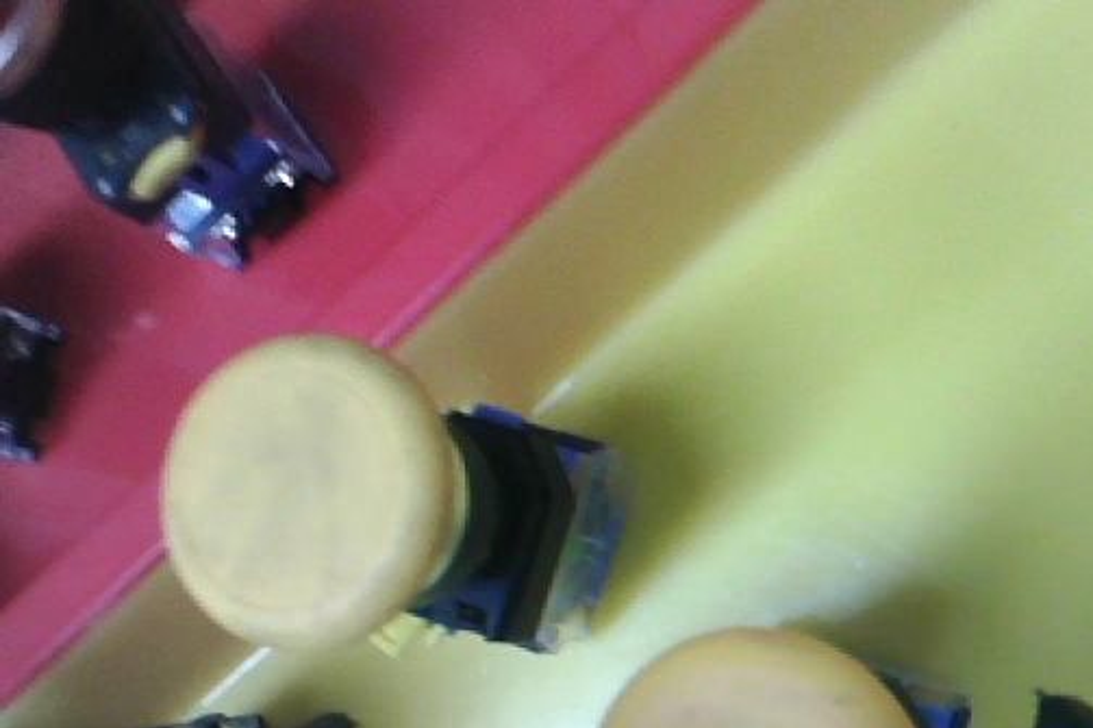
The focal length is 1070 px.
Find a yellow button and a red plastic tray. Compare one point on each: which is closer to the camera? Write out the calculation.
Yellow button: at (316, 500), depth ~ 12.6 cm
Red plastic tray: at (457, 109), depth ~ 21.5 cm
Compare the depths: 12.6 < 21.5
Answer: yellow button
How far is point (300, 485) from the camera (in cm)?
12.6
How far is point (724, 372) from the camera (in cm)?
19.5
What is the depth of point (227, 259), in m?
0.220
